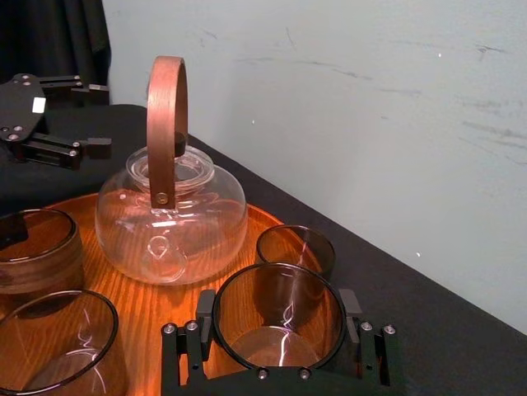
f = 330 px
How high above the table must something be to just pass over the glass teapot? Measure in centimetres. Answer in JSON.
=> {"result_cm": 18.0}
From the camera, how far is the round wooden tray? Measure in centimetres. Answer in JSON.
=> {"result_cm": 26.6}
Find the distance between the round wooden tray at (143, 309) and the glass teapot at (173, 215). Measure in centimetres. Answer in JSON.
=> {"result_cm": 8.3}
